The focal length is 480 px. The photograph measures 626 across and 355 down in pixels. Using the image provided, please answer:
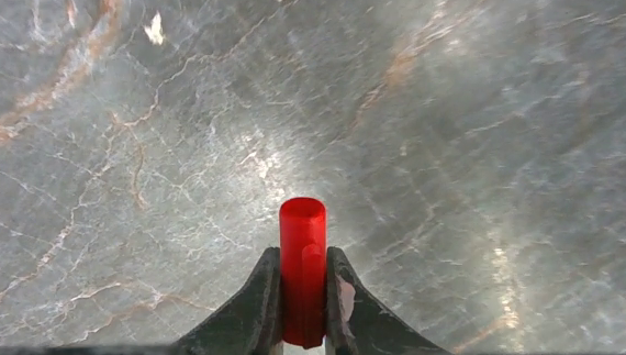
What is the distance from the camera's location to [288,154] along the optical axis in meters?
0.208

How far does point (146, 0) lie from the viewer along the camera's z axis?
0.174 metres

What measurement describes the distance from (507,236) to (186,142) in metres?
0.168

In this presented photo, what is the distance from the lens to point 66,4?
0.170 meters

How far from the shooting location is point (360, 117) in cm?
20.5

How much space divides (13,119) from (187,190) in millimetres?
72

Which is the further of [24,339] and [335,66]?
[24,339]

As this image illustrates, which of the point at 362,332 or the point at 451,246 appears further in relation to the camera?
the point at 451,246

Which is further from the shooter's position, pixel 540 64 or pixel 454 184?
pixel 454 184

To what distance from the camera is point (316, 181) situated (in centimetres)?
21.6

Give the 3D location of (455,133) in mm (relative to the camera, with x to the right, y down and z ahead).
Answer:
(64, -20, 215)

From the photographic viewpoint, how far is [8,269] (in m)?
0.213

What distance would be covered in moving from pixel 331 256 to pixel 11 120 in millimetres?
141

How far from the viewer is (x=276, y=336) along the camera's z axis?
0.101m

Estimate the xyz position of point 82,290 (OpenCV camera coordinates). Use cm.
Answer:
(-11.0, 5.4, 22.3)

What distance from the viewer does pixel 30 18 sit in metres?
0.170

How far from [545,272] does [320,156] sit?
14.9cm

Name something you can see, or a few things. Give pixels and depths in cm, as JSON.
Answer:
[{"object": "red marker cap", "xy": [302, 224], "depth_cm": 10.4}]
